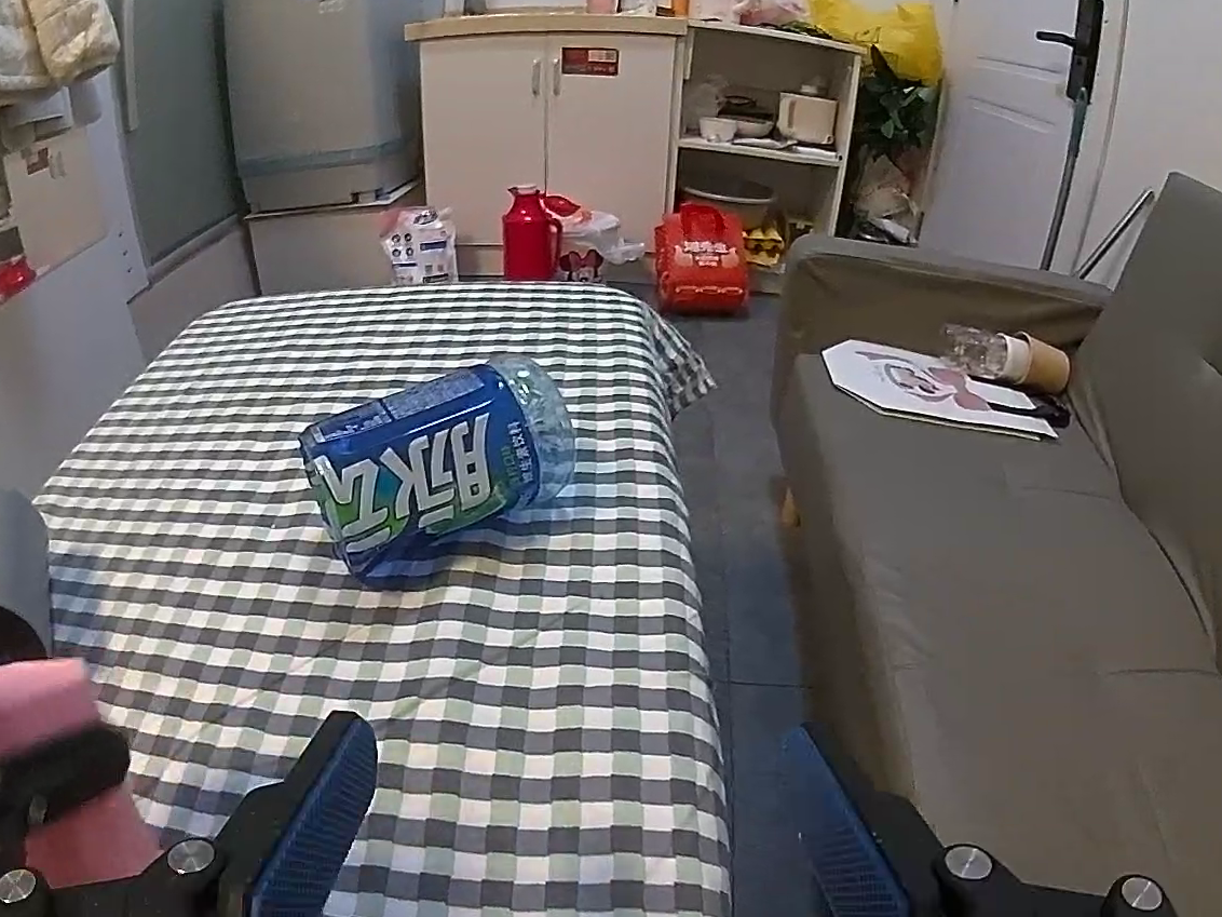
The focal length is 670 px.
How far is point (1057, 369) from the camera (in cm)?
81.8
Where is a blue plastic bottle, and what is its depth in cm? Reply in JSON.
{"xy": [410, 468], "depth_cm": 25.5}
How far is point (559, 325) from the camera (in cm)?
46.9
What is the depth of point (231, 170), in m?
1.587
